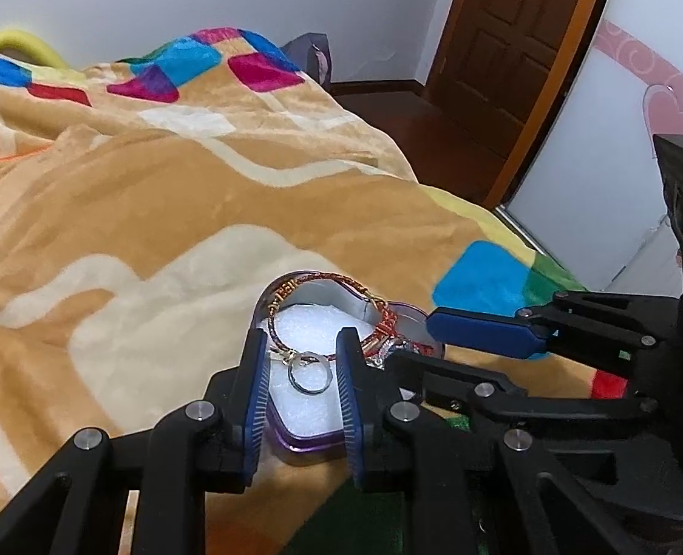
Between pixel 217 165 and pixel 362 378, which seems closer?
pixel 362 378

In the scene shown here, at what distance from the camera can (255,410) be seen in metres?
0.09

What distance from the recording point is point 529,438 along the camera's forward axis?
0.07 m

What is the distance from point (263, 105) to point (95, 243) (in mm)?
422

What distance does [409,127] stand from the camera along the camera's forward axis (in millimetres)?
1727

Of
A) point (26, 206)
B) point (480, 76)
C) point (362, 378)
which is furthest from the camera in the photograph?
point (480, 76)

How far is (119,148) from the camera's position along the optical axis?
0.771 feet

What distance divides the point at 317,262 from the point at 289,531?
0.17 meters

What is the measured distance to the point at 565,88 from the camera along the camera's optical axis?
0.86 metres

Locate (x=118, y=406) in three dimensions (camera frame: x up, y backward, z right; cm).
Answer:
(-6.7, -15.4, -10.8)

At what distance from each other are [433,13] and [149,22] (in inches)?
59.87

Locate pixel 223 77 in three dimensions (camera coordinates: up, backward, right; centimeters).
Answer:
(33.3, -53.7, -19.2)

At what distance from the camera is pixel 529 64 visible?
139.7 centimetres

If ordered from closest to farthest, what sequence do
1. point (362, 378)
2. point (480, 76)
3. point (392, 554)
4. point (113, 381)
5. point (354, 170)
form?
point (362, 378), point (392, 554), point (113, 381), point (354, 170), point (480, 76)

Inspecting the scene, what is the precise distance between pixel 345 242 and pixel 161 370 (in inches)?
5.91

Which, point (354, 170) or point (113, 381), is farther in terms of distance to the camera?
point (354, 170)

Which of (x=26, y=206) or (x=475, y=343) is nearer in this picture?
(x=475, y=343)

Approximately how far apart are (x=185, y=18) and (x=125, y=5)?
0.24m

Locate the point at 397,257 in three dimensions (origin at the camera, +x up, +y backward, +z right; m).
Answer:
(0.014, -0.264, 0.040)

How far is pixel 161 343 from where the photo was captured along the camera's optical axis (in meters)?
0.19

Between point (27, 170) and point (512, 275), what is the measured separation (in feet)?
1.44

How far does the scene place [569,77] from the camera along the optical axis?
0.83 meters

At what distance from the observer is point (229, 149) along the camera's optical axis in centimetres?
28.5
